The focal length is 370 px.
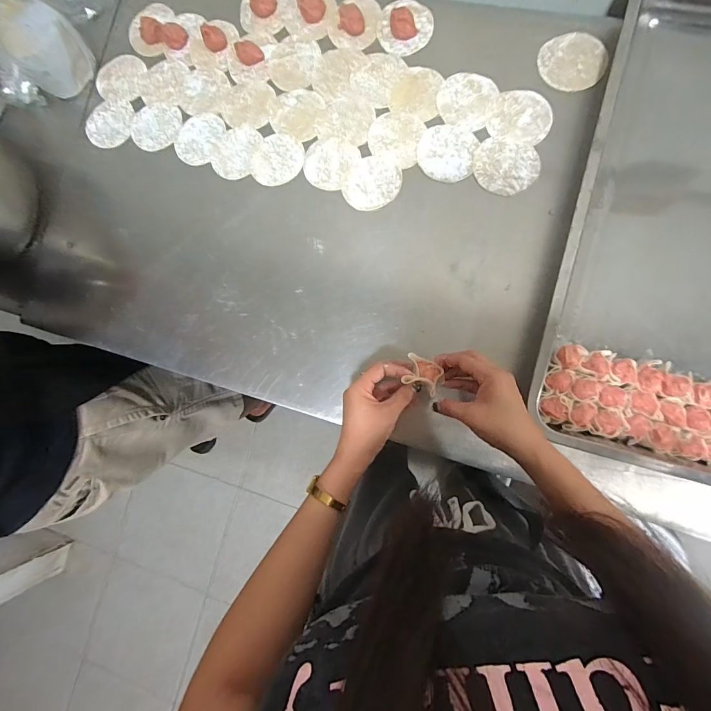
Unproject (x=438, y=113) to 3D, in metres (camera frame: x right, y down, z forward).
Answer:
(0.113, -0.327, 0.501)

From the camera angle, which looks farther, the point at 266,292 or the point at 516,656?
the point at 266,292

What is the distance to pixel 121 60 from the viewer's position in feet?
1.87

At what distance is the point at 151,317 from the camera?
1.802 ft

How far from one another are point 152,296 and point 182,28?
1.342 ft

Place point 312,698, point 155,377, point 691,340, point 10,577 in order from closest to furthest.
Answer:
point 312,698 < point 691,340 < point 155,377 < point 10,577

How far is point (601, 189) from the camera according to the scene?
1.463ft

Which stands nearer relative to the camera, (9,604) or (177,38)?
(177,38)

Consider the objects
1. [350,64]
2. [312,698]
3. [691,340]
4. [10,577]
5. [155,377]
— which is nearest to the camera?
[312,698]

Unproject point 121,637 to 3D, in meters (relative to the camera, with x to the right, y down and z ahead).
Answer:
(-0.826, 0.994, 1.306)

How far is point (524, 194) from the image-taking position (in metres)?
0.48

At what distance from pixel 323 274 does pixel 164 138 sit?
1.074ft

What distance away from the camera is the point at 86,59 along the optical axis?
1.857 ft

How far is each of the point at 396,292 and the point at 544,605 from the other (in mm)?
371

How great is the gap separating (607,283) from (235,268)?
0.49 metres

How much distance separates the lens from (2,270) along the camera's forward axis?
532 mm

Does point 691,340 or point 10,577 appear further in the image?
point 10,577

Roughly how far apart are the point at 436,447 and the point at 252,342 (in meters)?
0.29

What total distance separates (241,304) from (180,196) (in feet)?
0.63

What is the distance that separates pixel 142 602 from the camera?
1.33 metres

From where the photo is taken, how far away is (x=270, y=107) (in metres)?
0.54

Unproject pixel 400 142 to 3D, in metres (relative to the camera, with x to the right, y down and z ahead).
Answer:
(0.062, -0.291, 0.505)

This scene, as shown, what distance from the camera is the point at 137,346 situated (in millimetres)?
545
